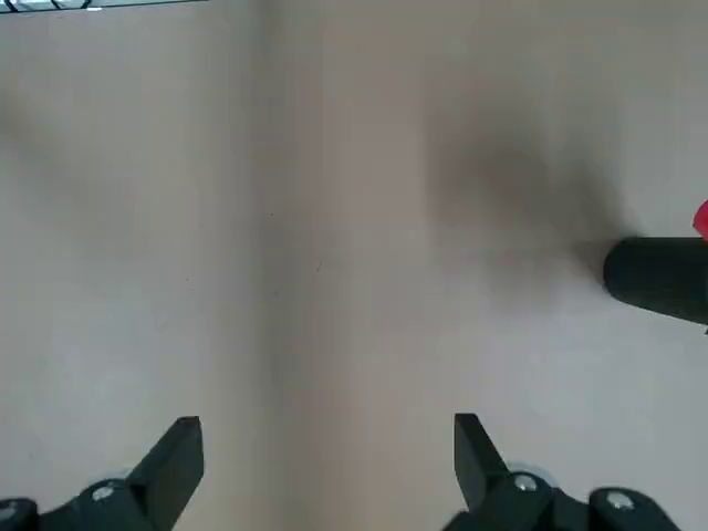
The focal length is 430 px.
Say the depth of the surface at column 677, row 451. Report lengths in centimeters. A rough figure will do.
63 cm

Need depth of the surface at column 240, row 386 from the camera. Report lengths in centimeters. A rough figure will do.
63 cm

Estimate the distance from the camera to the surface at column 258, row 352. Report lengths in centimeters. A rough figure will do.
62 cm

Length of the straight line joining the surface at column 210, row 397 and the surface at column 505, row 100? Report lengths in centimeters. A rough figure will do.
60 cm

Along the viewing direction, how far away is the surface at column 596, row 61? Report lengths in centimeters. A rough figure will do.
58 cm

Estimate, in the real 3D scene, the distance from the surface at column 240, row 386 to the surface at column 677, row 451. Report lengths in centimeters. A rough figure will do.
65 cm

